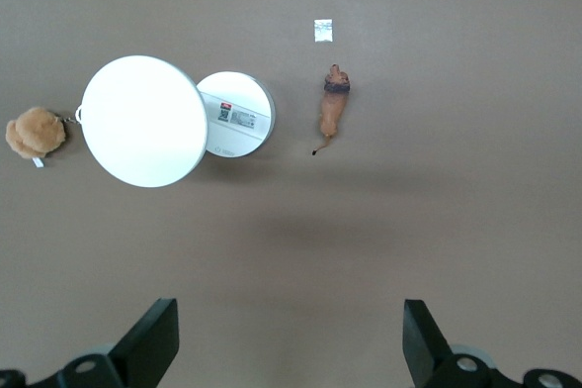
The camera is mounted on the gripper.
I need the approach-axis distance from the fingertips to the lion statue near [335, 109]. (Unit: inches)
13.8 inches.
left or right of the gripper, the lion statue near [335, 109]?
Right.
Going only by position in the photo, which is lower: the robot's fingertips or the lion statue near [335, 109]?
The robot's fingertips.
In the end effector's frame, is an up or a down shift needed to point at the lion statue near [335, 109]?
Up.
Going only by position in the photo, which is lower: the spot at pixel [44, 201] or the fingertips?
The fingertips.
